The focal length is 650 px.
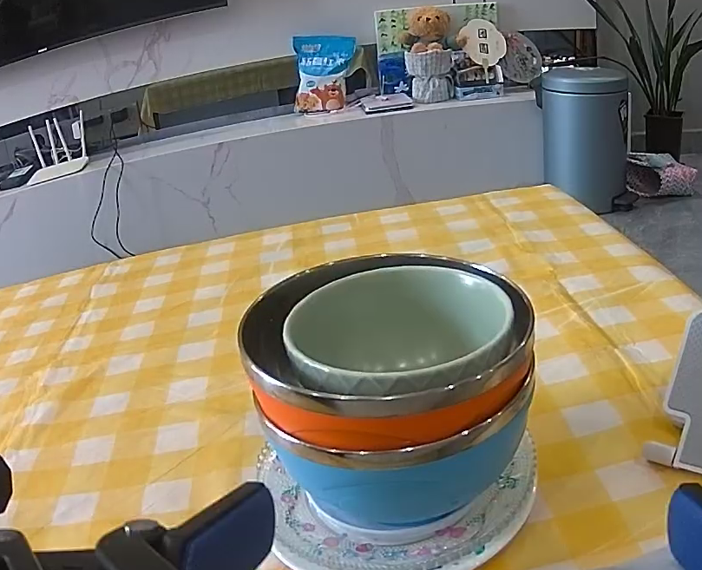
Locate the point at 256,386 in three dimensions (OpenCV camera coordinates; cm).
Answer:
(-3.6, 3.7, 24.3)

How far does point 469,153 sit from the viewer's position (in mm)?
1779

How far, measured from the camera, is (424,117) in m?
1.740

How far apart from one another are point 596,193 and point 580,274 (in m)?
1.242

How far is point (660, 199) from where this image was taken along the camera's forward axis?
1693 millimetres

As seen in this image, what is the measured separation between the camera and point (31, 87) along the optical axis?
1829 mm

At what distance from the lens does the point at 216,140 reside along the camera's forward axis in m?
1.738

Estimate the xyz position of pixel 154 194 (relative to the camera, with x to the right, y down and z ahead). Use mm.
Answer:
(-556, -254, 1762)

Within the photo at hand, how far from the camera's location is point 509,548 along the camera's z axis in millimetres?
271

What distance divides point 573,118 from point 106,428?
4.818 ft

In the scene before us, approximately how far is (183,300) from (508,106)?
1386 millimetres

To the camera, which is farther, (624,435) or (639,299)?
(639,299)

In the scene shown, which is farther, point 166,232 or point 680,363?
point 166,232

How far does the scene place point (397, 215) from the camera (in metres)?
0.692

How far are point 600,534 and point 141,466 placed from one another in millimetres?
263

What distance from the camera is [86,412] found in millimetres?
434

